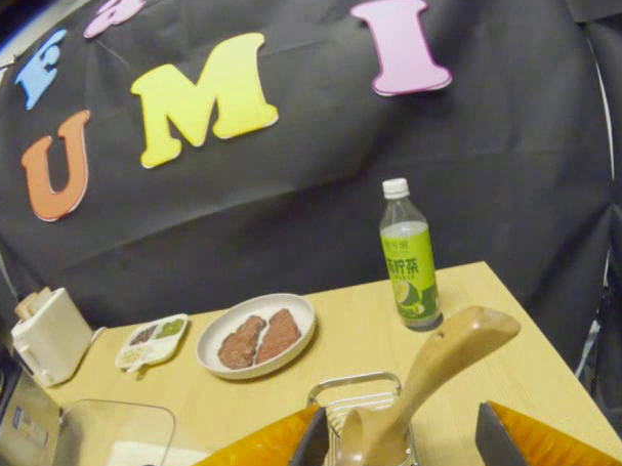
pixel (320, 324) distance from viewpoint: 19.5in
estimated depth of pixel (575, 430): 6.3in
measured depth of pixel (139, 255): 30.7in
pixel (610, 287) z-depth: 23.5in
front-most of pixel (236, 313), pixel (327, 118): Pixel (236, 313)
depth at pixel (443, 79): 23.6in
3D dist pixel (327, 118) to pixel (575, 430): 28.0in
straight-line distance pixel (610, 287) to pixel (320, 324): 30.8in
